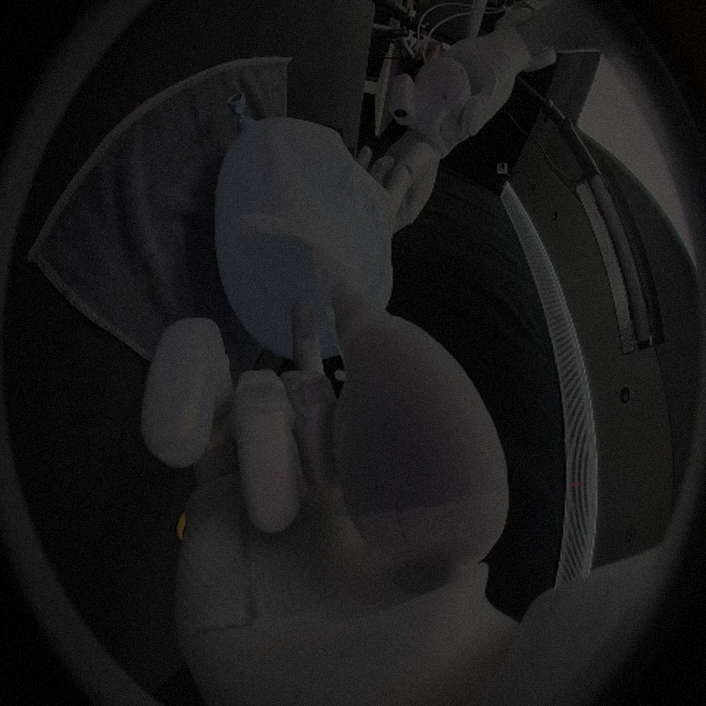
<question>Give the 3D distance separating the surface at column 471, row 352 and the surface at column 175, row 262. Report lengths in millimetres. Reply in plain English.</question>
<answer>Looks like 1094 millimeters.</answer>
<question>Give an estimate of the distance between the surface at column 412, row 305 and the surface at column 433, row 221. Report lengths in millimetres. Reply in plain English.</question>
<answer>I'd say 660 millimeters.</answer>
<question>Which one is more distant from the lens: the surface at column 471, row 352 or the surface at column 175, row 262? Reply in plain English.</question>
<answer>The surface at column 471, row 352 is the more distant one.</answer>
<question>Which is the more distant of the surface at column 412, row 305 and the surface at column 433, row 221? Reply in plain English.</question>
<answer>The surface at column 433, row 221 is the more distant one.</answer>
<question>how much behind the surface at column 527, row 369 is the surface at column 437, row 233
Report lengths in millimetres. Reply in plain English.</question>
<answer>It's 280 millimeters deeper.</answer>
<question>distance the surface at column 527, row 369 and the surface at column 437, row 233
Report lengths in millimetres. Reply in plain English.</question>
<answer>Roughly 901 millimeters.</answer>
